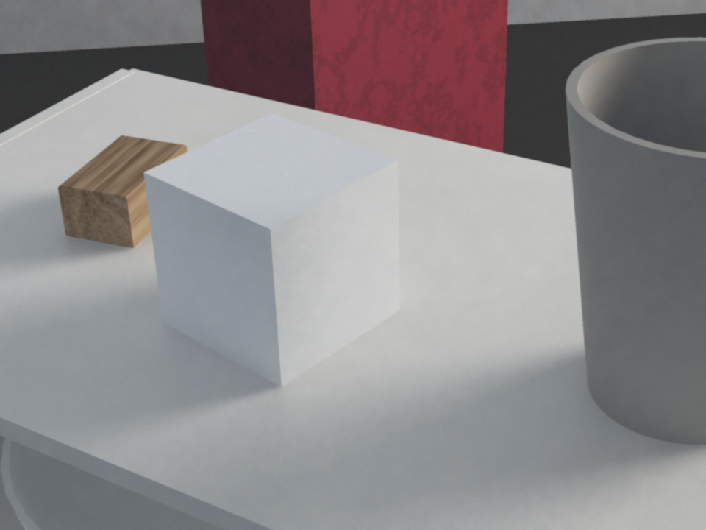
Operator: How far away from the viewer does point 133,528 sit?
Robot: The distance from the camera to point 133,528 is 0.526 metres.
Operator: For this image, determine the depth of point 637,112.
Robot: Point 637,112 appears at a camera distance of 0.372 metres.
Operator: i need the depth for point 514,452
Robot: In this image, the depth of point 514,452 is roughly 0.360 metres.
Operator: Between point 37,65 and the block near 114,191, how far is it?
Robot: Taking depth into account, the block near 114,191 and point 37,65 are 3.088 metres apart.
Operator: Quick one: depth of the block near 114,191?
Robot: The distance between the lens and the block near 114,191 is 0.456 metres.
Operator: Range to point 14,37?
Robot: The camera is separated from point 14,37 by 3.467 metres.
